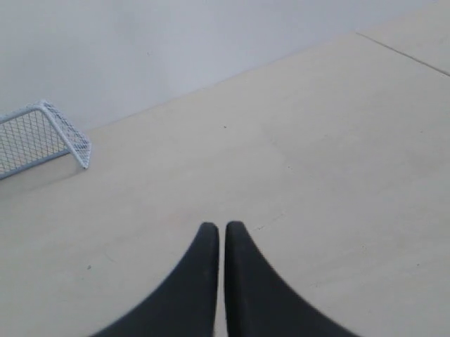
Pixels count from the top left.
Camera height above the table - 27 cm
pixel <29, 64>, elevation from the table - 16 cm
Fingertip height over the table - 18 cm
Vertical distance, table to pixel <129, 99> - 4 cm
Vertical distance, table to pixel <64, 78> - 11 cm
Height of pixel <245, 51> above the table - 4 cm
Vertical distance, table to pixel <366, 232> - 0 cm
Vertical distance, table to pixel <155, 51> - 10 cm
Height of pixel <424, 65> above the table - 0 cm
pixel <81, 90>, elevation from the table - 8 cm
